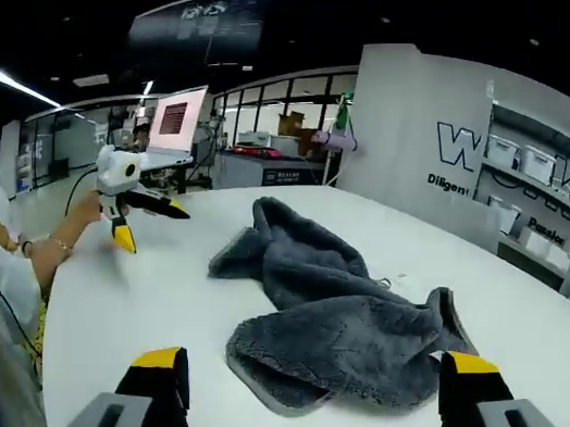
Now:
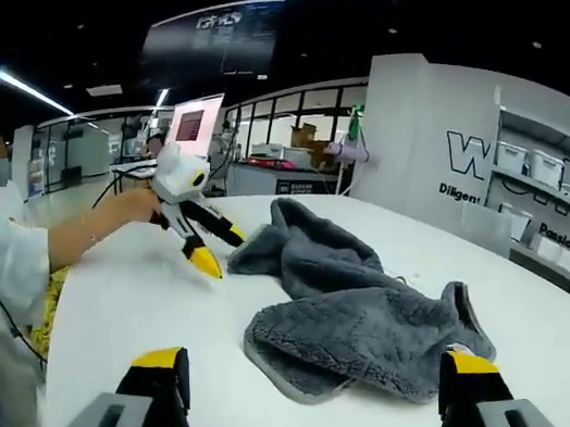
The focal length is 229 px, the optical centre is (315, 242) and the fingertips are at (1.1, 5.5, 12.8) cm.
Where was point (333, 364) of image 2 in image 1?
[313, 379]
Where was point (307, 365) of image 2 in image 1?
[288, 379]
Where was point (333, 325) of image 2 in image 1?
[313, 340]
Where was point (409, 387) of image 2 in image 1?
[390, 400]
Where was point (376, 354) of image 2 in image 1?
[357, 368]
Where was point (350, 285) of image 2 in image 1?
[333, 293]
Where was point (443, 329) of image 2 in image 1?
[426, 338]
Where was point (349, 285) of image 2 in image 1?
[332, 293]
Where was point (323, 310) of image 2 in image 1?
[304, 323]
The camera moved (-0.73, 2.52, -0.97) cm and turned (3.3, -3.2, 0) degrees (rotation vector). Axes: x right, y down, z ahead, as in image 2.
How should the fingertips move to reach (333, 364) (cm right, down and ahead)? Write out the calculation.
In image 1: (313, 379)
Lens distortion: too large to triangulate
Depth by eye ≈ 17.8 cm
Right of the camera ≈ 1.6 cm
Down from the camera ≈ 10.6 cm
From the fingertips = (right, down, depth) - fingertips = (1.6, 10.6, 17.8) - (1.1, 5.5, 12.8) = (0.5, 5.1, 5.0) cm
Between the fingers? no
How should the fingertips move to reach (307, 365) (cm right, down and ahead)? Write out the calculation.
In image 1: (288, 379)
Lens distortion: too large to triangulate
Depth by eye ≈ 19.1 cm
Right of the camera ≈ -0.7 cm
Down from the camera ≈ 11.5 cm
From the fingertips = (right, down, depth) - fingertips = (-0.7, 11.5, 19.1) - (1.1, 5.5, 12.8) = (-1.8, 6.0, 6.3) cm
Between the fingers? no
